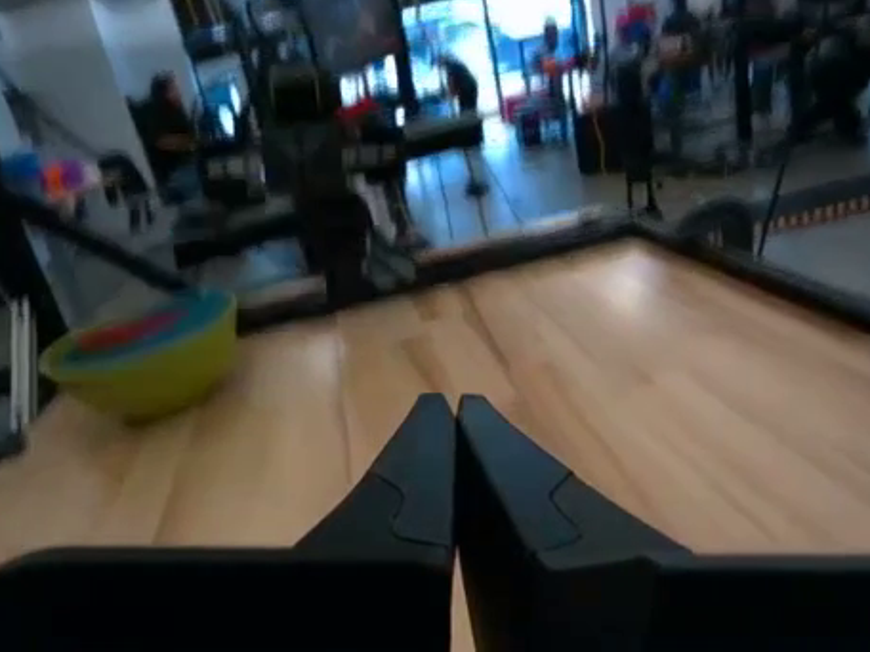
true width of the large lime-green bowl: 15.6 cm.
